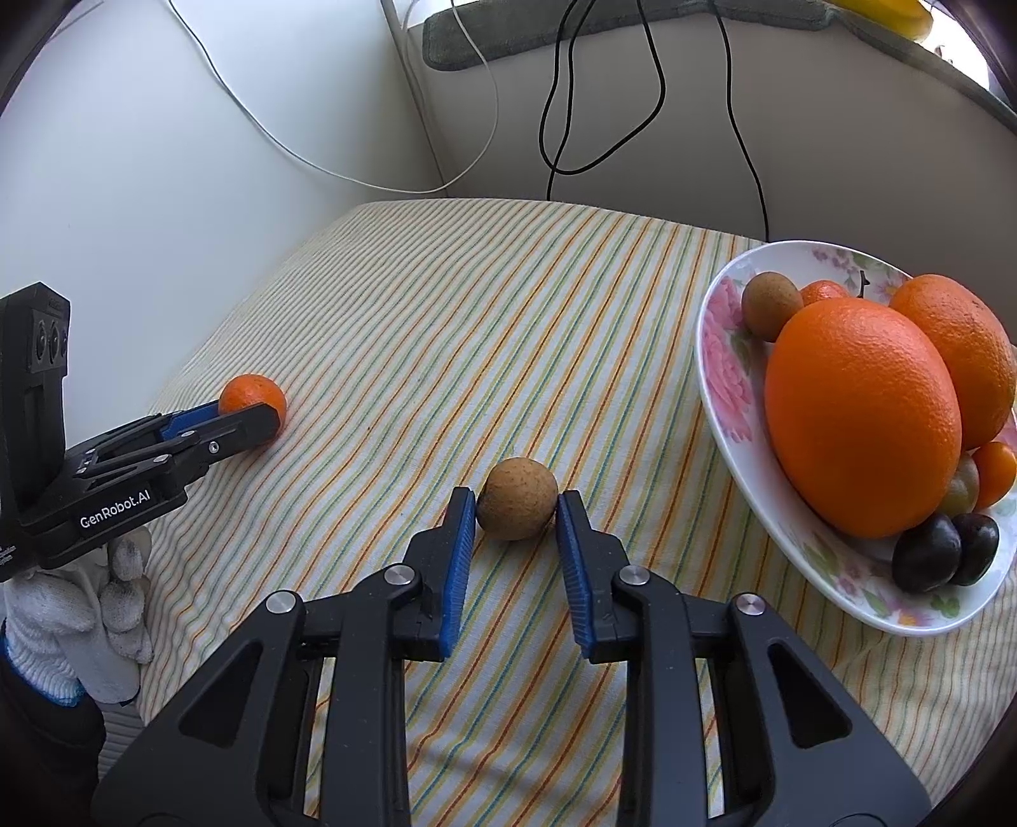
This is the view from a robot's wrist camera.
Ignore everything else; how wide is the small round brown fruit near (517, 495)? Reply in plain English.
The small round brown fruit near (517, 495) is approximately 2.3 centimeters in width.
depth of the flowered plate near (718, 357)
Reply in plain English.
The distance between the lens and the flowered plate near (718, 357) is 11.8 centimeters.
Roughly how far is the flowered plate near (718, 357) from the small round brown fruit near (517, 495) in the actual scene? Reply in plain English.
distance from the flowered plate near (718, 357) to the small round brown fruit near (517, 495) is roughly 8.0 centimeters
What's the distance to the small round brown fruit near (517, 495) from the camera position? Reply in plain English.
The depth of the small round brown fruit near (517, 495) is 11.3 centimeters.
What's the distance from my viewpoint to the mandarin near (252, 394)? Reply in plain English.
The distance from the camera to the mandarin near (252, 394) is 16.3 centimeters.
